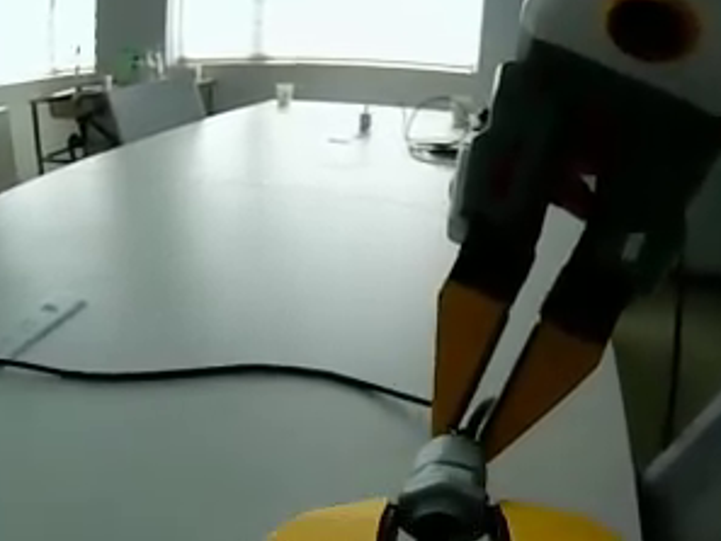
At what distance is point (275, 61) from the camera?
2.58 m

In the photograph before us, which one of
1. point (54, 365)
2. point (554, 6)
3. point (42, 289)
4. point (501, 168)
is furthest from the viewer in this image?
point (42, 289)

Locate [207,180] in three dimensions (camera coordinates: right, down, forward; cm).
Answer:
(-30.5, -17.5, 97.8)

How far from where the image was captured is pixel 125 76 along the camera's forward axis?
298.4cm

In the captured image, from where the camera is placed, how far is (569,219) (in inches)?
31.89

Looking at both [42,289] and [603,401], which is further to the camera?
[42,289]

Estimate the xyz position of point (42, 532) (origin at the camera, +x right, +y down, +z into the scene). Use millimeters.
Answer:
(-223, 171, 267)

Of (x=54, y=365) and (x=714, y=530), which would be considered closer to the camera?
(x=714, y=530)

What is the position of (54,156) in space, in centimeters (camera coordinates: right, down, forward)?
(-212.7, -76.5, 303.9)

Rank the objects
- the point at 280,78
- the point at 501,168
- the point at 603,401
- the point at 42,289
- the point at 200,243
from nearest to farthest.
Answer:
the point at 501,168
the point at 603,401
the point at 42,289
the point at 200,243
the point at 280,78

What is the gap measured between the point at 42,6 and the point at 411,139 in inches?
143.01

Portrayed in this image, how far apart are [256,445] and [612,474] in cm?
26.2

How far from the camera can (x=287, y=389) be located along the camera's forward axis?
423 millimetres

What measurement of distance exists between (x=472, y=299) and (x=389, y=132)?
4.558ft

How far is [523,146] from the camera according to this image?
0.523 ft

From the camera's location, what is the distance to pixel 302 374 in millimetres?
440

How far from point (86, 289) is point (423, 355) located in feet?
1.36

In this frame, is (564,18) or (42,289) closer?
(564,18)

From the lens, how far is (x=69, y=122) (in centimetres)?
308.2

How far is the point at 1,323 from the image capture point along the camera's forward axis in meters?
0.49

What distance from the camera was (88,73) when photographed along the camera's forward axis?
3128 mm

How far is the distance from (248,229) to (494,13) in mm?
1902

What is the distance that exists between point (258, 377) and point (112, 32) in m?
3.38
